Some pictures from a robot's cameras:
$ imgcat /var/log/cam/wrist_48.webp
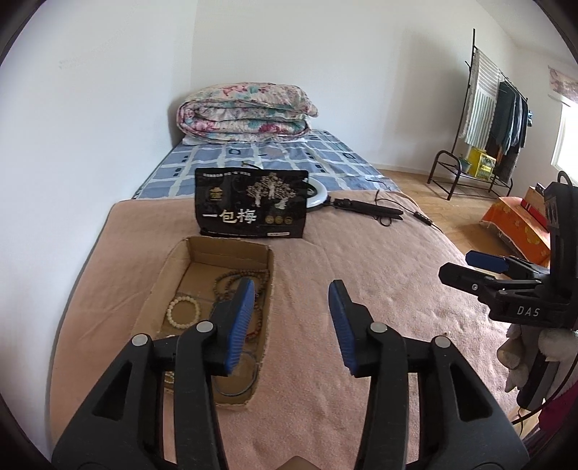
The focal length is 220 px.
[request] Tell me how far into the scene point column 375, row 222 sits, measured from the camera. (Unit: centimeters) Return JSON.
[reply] {"answer_cm": 58.1}
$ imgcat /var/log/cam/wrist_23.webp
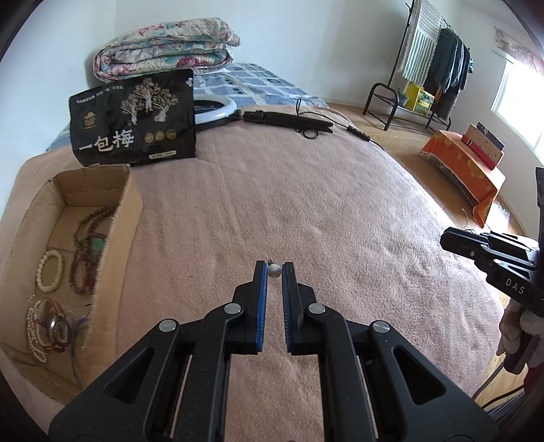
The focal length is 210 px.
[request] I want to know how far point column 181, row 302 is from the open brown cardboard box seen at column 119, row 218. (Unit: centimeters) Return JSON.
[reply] {"answer_cm": 10.1}
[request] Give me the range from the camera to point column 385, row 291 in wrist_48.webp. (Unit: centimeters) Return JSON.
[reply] {"answer_cm": 38.9}
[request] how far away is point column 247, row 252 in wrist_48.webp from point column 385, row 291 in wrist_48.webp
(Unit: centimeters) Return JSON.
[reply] {"answer_cm": 26.9}
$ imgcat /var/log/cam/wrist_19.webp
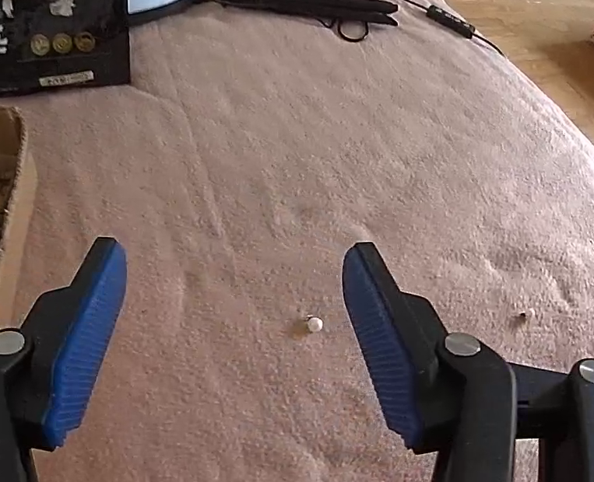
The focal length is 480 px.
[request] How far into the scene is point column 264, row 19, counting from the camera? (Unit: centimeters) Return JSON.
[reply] {"answer_cm": 48.3}
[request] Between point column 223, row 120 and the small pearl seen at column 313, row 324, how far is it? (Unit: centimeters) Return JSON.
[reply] {"answer_cm": 18.7}
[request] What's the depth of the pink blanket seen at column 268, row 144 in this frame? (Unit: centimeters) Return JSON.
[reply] {"answer_cm": 37.2}
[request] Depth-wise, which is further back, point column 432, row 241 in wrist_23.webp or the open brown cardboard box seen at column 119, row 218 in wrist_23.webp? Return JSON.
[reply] {"answer": "point column 432, row 241 in wrist_23.webp"}
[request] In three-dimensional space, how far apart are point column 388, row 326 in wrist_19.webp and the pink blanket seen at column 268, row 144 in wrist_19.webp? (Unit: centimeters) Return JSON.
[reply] {"answer_cm": 29.9}
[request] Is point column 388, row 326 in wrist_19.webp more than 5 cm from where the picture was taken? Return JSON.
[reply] {"answer": true}
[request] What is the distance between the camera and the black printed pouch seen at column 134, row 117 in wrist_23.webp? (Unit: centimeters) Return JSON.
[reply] {"answer_cm": 25.6}
